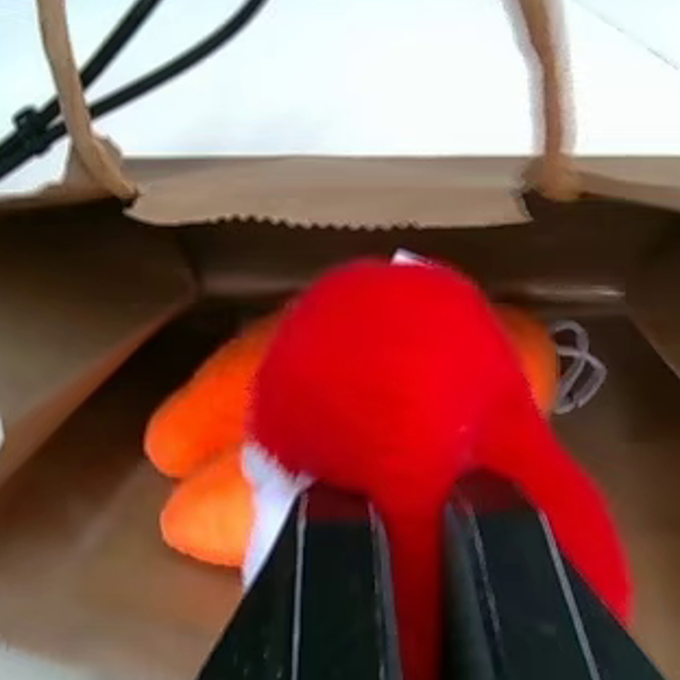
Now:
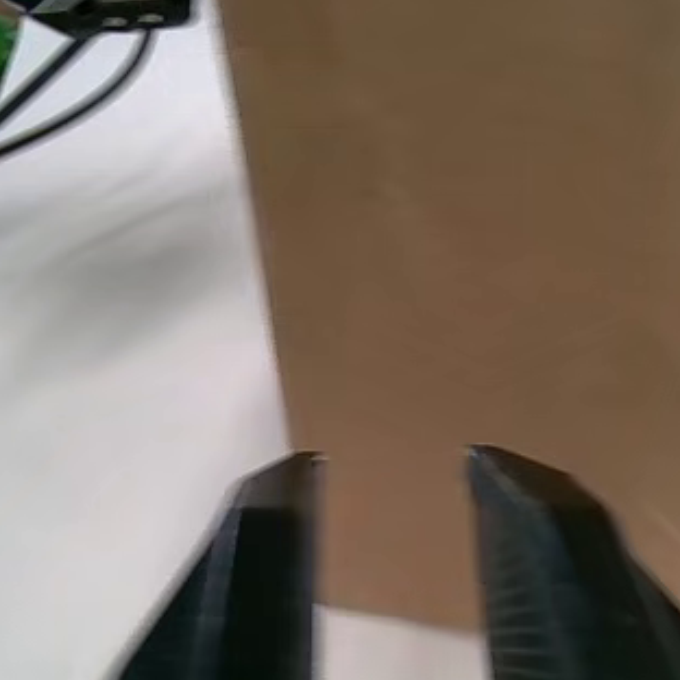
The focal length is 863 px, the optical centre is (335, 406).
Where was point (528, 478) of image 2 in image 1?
on the gripper
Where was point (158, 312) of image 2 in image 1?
hidden
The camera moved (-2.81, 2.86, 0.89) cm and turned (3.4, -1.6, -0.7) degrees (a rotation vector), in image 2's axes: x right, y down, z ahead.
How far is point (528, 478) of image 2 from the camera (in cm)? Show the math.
Match in image 1: it moves with the camera, so can't triangulate
Depth by eye: about 8.7 cm
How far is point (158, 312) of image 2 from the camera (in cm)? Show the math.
Match in image 1: hidden, so can't triangulate
Depth by eye: about 28.1 cm
